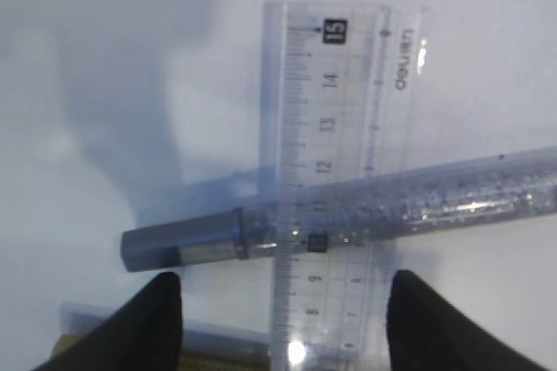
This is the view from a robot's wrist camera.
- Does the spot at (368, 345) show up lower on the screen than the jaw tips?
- Yes.
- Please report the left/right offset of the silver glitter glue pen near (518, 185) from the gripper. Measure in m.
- About 0.056 metres right, I think.
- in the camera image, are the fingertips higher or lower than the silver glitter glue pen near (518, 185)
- In the camera image, the fingertips appear lower than the silver glitter glue pen near (518, 185).
